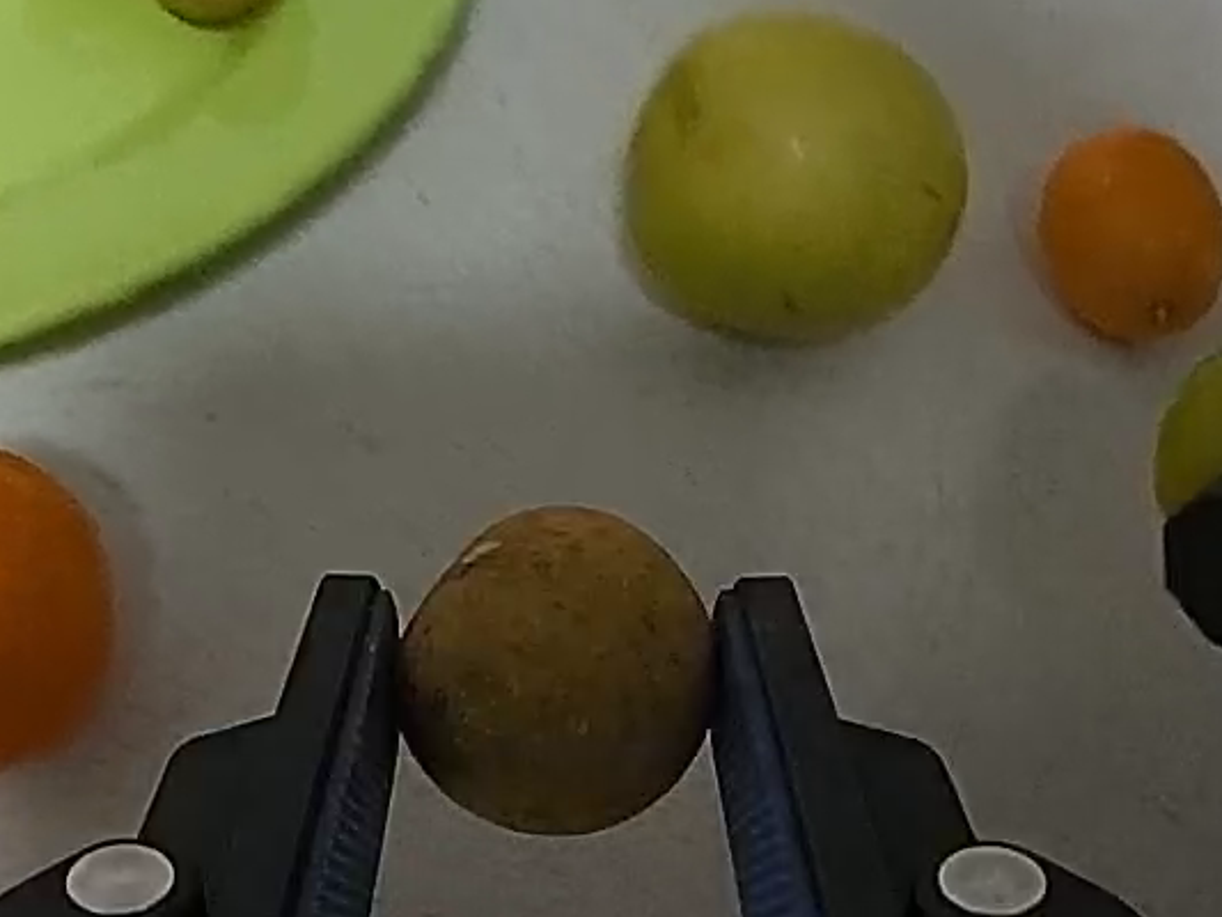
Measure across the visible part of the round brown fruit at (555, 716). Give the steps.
True size ~ 2.8 cm
Endpoints: (555, 507), (555, 837)
Size in pixels = 837 - 507 = 330 px
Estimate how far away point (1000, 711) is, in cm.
17.4
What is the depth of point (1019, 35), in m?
0.277
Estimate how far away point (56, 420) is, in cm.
19.5
